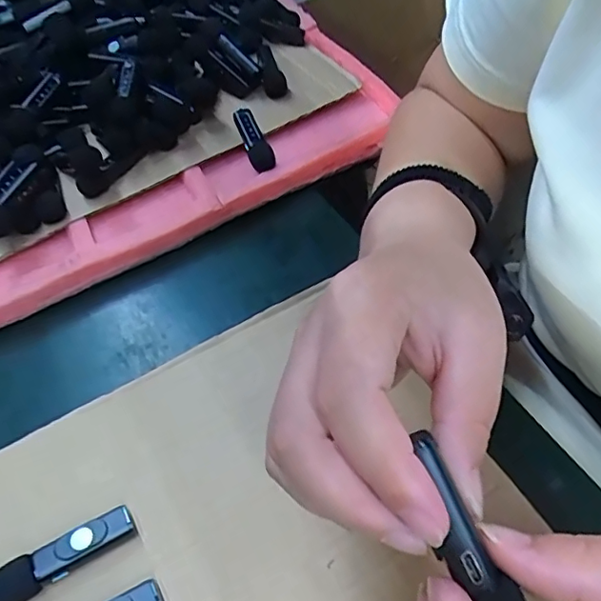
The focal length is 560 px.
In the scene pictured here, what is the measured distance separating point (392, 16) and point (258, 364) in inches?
26.96

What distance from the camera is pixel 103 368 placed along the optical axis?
1.182ft

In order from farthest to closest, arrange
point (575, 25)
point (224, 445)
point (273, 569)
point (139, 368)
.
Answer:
point (139, 368)
point (224, 445)
point (273, 569)
point (575, 25)

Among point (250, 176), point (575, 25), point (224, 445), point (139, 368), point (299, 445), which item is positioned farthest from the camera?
point (250, 176)

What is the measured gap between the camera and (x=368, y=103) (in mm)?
494

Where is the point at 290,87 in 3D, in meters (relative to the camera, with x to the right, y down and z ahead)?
(-0.008, -0.187, 0.484)

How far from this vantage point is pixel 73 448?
0.993 feet

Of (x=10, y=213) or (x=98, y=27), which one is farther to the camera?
(x=98, y=27)

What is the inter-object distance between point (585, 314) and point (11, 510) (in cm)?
29.4

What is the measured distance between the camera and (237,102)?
47.7 cm

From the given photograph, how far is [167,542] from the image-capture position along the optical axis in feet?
0.89

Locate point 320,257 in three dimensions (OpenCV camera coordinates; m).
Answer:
(0.014, -0.031, 0.401)

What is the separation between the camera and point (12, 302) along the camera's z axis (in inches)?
14.59

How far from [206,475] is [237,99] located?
32.6 centimetres

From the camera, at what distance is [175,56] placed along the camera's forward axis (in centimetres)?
48.5

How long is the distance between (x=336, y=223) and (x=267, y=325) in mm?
112

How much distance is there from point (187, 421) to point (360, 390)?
0.599 feet

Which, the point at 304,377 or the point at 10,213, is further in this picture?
the point at 10,213

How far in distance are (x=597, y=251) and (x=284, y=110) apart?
0.31 m

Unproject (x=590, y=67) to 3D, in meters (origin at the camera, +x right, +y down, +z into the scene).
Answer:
(0.117, -0.094, 0.222)

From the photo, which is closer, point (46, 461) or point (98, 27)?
point (46, 461)

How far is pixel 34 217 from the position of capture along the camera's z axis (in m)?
0.40

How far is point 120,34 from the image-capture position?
0.47 meters
